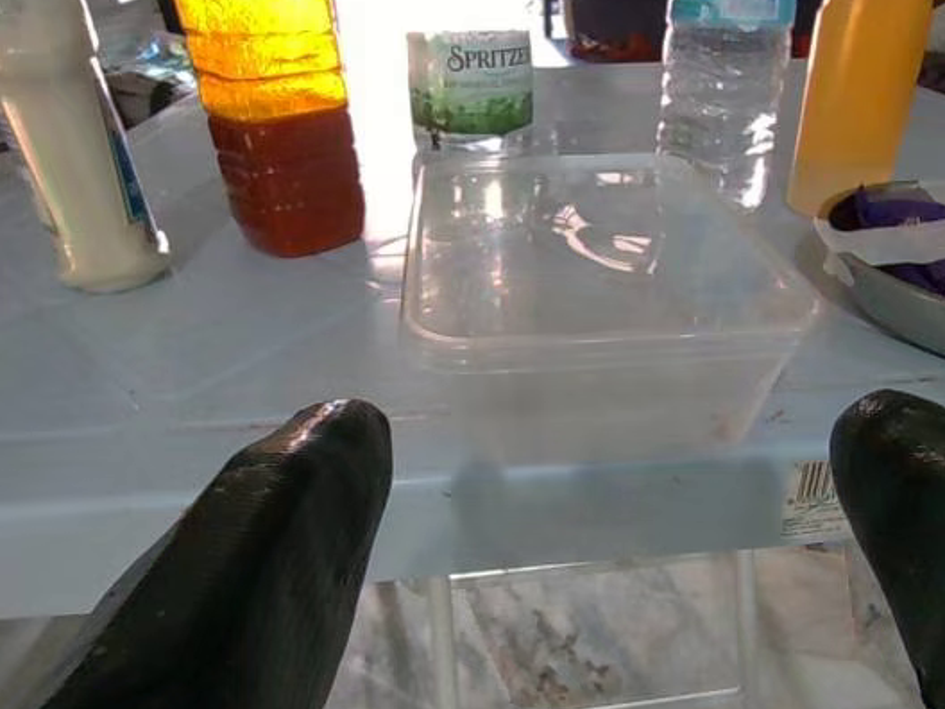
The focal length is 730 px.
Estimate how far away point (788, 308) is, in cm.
21.9
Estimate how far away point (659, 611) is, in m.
1.094
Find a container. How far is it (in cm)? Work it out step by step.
Location: (874, 25)
Opposite edges: (808, 81), (910, 102)
Apparent size = √((910 - 808)² + (102 - 81)²) = 104 px
Real size ≈ 5.4 cm
Depth = focal length · real size / apparent size = 730 · 5.4 / 104 = 37.9 cm
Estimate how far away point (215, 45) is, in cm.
30.8
